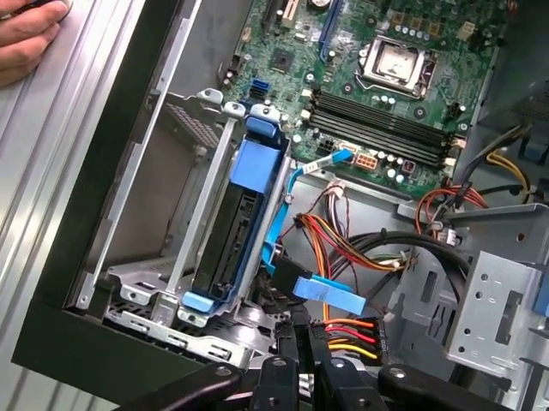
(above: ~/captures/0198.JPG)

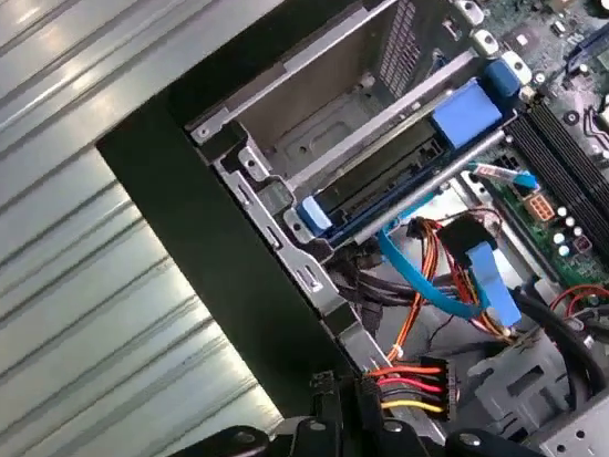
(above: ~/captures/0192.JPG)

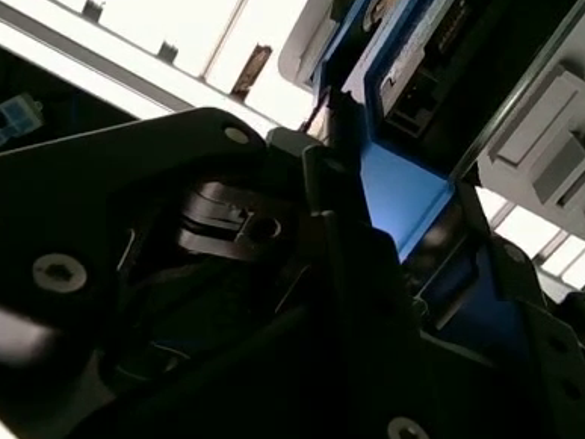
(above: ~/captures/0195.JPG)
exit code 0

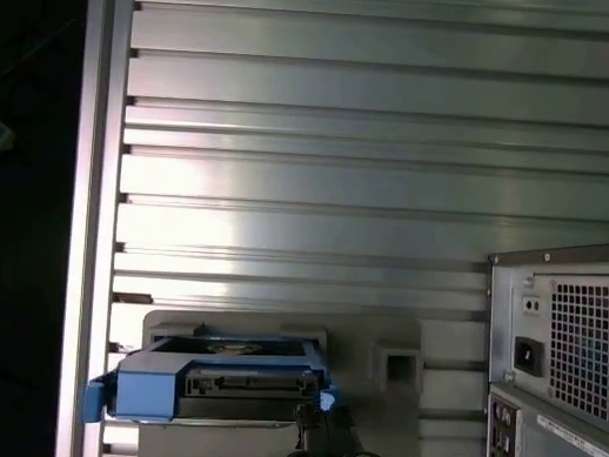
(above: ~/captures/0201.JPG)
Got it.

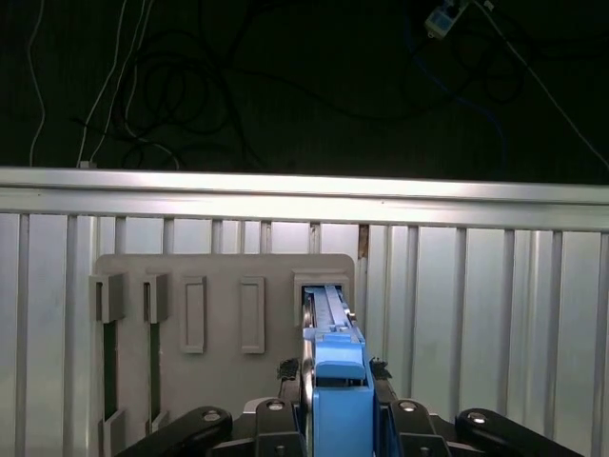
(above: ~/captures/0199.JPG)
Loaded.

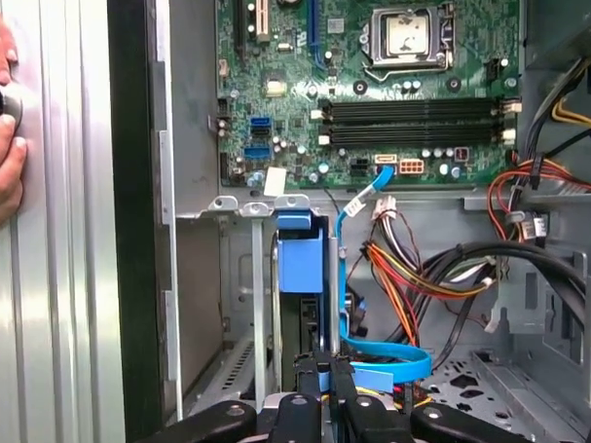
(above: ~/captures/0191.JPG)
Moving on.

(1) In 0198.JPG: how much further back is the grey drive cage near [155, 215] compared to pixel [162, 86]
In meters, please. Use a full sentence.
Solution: Behind pixel [162, 86], at a greater camera distance, sits the grey drive cage near [155, 215], by 0.11 meters.
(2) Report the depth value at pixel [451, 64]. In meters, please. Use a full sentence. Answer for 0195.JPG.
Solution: Along the camera's viewing axis, pixel [451, 64] is 0.12 meters out.
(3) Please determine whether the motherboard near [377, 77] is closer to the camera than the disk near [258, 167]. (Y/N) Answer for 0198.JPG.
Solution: N.
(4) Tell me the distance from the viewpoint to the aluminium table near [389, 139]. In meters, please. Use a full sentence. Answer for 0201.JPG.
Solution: The distance from the camera to the aluminium table near [389, 139] is 0.38 meters.
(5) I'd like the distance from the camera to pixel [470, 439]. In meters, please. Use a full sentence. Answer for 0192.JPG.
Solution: The distance between the lens and pixel [470, 439] is 0.11 meters.
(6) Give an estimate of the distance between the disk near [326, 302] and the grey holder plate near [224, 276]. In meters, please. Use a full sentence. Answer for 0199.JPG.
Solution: The grey holder plate near [224, 276] lies at a distance from the disk near [326, 302] of about 0.11 meters.
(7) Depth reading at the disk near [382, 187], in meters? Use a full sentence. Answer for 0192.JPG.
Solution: The distance between the lens and the disk near [382, 187] is 0.21 meters.
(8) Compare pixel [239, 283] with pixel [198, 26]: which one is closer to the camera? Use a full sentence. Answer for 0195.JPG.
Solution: Between pixel [239, 283] and pixel [198, 26], the one closer to the camera is pixel [239, 283].
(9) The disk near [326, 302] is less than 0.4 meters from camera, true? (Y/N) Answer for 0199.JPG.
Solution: Y.
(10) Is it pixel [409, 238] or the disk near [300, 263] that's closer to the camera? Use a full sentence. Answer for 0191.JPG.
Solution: Of pixel [409, 238] and the disk near [300, 263], the one in front from the camera's view is the disk near [300, 263].
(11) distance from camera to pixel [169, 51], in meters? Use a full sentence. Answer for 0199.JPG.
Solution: From the lens, pixel [169, 51] is about 1.13 meters away.
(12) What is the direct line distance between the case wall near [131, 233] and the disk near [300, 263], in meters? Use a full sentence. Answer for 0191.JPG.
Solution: The distance from the case wall near [131, 233] to the disk near [300, 263] is 0.08 meters.
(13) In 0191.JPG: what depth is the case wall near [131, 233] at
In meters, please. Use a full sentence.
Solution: The case wall near [131, 233] has a depth from the camera of 0.18 meters.
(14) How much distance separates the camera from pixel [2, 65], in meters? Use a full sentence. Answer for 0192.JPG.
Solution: Seen from the camera, pixel [2, 65] lies at a depth of 0.38 meters.
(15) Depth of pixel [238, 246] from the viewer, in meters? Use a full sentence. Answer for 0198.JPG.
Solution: Seen from the camera, pixel [238, 246] lies at a depth of 0.20 meters.
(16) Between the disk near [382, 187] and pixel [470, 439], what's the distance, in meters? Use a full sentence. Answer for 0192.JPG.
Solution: Measured in 3D, the distance from the disk near [382, 187] to pixel [470, 439] is 0.12 meters.
